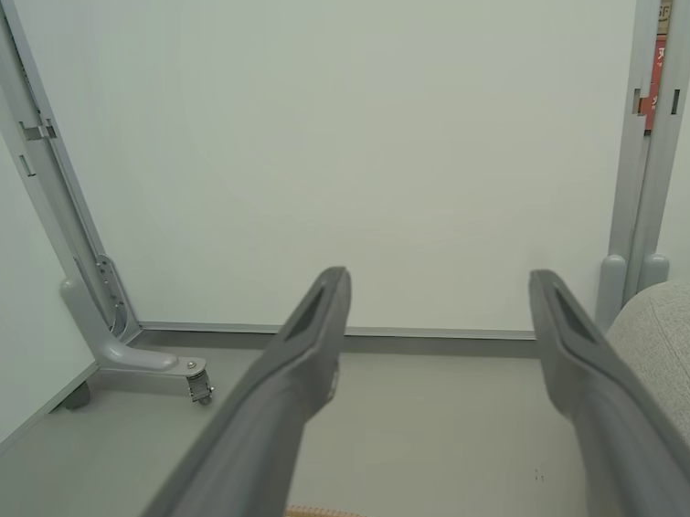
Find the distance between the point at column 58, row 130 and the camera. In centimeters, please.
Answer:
86.4 cm
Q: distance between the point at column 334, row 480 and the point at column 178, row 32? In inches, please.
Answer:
28.3 in
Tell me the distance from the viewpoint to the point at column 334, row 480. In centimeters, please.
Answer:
67.8 cm
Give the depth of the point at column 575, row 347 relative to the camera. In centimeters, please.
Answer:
7.7 cm
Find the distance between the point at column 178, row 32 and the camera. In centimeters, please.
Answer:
72.2 cm
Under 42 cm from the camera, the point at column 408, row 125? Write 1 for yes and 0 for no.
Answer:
0
